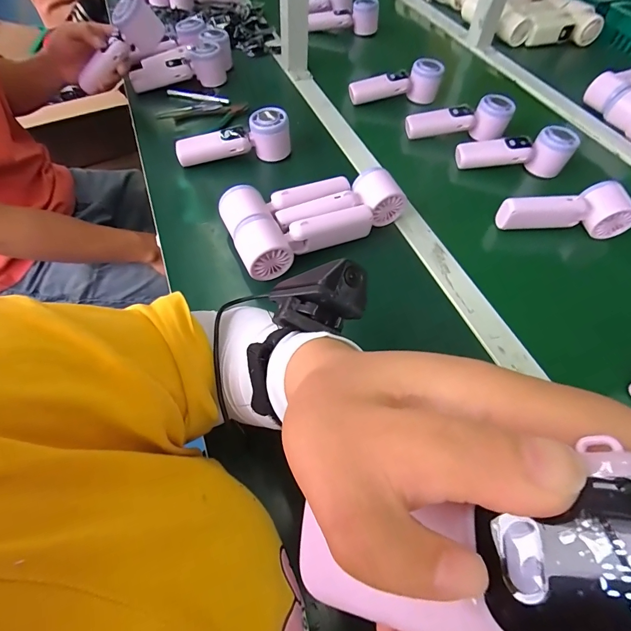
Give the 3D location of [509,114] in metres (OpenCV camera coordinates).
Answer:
(0.313, -0.324, 0.595)

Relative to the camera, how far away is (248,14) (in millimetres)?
823

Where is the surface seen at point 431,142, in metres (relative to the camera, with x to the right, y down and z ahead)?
(0.201, -0.299, 0.637)

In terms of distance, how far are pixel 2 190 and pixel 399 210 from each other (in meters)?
0.634

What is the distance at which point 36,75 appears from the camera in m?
0.644

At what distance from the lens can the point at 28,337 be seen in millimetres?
176

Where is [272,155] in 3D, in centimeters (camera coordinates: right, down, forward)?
(-6.5, -24.4, 56.2)

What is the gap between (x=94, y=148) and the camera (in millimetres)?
1193

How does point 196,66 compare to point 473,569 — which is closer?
point 473,569

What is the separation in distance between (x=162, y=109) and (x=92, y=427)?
0.650 m

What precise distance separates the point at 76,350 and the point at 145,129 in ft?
1.931

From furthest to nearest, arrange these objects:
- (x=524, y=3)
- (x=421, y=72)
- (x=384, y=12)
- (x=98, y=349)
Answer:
(x=384, y=12)
(x=524, y=3)
(x=421, y=72)
(x=98, y=349)

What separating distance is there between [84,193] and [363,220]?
2.051ft

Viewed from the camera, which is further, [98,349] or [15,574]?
[98,349]

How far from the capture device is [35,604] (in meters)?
0.137

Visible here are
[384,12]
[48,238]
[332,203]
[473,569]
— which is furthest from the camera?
[384,12]

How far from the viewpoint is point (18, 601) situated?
0.133m

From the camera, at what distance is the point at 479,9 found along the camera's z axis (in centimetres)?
77.6

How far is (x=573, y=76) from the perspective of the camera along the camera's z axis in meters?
0.893

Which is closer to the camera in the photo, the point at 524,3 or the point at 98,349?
the point at 98,349

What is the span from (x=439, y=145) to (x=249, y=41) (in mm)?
493

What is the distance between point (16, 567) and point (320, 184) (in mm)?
444

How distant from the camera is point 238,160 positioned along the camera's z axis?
1.841 ft
